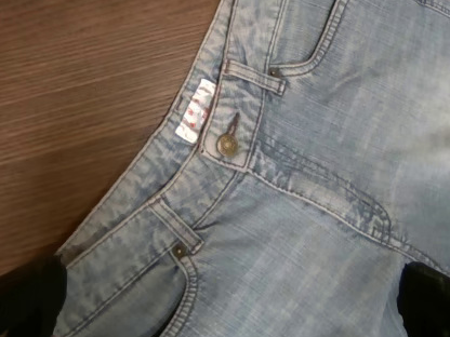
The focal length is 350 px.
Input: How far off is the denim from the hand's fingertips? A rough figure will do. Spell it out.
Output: Twenty-seven centimetres.
